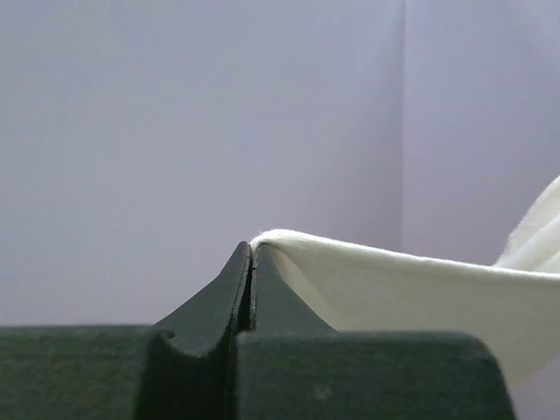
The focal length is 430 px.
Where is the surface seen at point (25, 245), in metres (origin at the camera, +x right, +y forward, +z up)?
(-0.374, 0.623, -0.052)

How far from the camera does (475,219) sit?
0.94 metres

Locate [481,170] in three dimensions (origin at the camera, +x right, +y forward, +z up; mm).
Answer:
(428, 919, 85)

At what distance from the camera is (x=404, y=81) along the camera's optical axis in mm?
1038

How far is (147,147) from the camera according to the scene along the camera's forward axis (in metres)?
0.70

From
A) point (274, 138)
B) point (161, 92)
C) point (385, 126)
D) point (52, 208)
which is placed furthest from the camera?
point (385, 126)

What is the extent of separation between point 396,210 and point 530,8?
19.94 inches

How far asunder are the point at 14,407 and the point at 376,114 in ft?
3.37

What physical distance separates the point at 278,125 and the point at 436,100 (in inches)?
15.37

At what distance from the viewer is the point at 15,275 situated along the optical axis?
621 millimetres

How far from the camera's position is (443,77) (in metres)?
0.95

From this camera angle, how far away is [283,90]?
839 mm

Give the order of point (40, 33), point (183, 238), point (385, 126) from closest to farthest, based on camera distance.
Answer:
1. point (40, 33)
2. point (183, 238)
3. point (385, 126)

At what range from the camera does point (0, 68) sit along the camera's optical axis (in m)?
0.57

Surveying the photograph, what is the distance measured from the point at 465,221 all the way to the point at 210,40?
66.1 cm

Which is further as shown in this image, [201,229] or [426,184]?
[426,184]

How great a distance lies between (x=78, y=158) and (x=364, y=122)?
61.3 centimetres

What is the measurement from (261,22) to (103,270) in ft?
1.70

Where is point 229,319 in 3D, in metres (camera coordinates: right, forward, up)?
(-0.010, 0.084, -0.021)

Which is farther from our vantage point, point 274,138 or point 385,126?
point 385,126

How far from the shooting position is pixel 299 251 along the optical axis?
0.15 metres

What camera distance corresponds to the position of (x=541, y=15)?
0.78 metres

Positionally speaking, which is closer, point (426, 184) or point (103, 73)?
point (103, 73)
